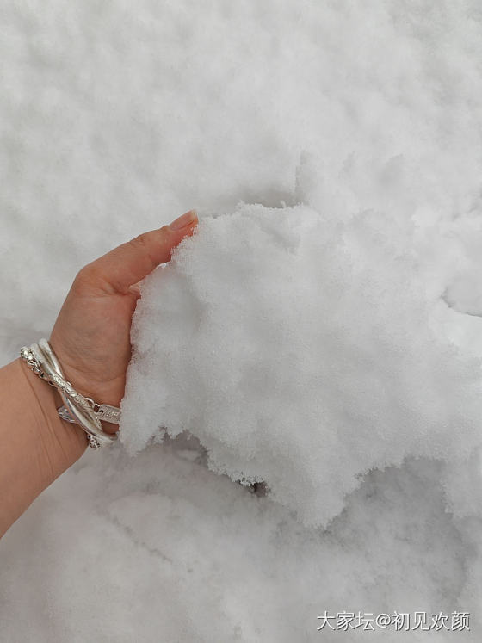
**Question:** does the silver bracelet near [71, 396] sit closer to the lens than the point at [455, 227] does
(Y/N)
**Answer:** Y

**Question:** does the point at [372, 412] sit closer to the lens than the point at [283, 536] does
(Y/N)
**Answer:** Y

**Question:** Find the distance between the point at [126, 352] and the camera. Measure in cm.
**Answer:** around 35.8 centimeters

